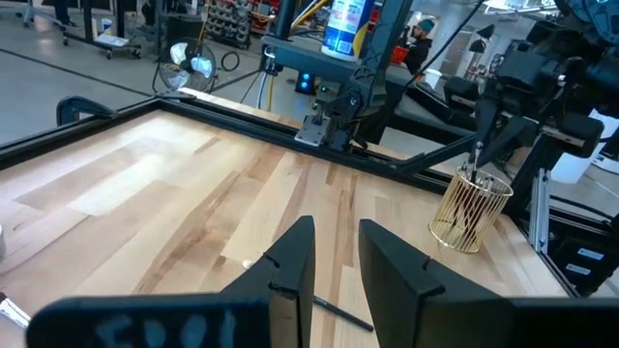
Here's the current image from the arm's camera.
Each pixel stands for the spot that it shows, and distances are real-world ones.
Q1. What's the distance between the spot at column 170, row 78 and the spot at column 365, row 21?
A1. about 270.2 centimeters

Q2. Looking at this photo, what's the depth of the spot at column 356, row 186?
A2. about 54.3 centimeters

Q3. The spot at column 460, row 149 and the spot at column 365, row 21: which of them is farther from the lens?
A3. the spot at column 365, row 21

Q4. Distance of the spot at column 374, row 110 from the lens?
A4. about 57.1 centimeters

